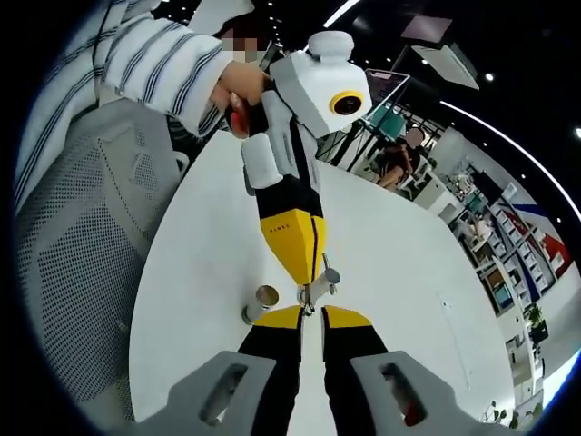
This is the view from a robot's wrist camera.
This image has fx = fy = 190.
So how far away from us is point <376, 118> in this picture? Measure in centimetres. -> Around 162 cm.
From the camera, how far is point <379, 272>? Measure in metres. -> Around 0.33 m.
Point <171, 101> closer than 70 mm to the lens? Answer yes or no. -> No.
